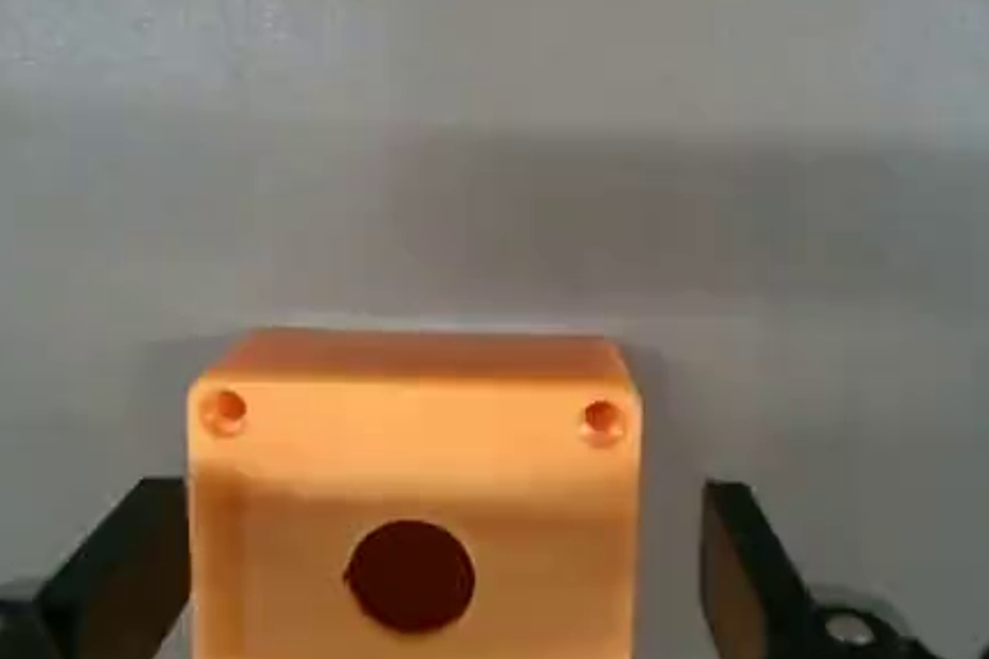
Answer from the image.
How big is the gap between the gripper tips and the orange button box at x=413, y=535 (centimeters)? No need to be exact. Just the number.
1
